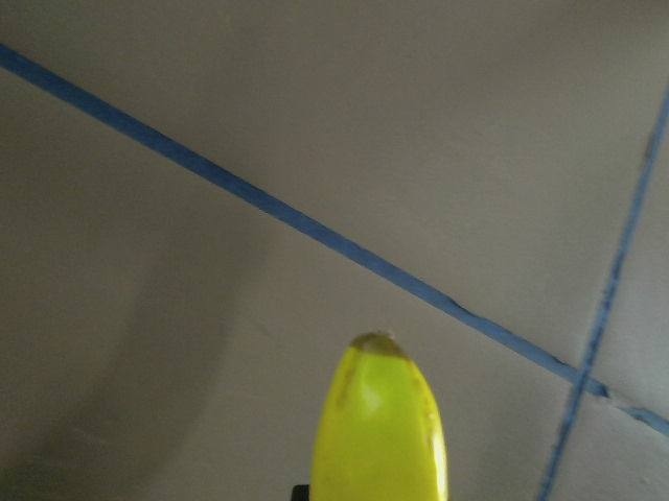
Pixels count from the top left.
- real distance the point at column 535, row 224 to the point at column 455, row 104 (cm): 10
- camera depth of the point at column 648, row 108 (cm): 36
- the point at column 455, row 104 z-depth (cm): 31
- distance from camera to the point at column 59, row 372 (cm): 23
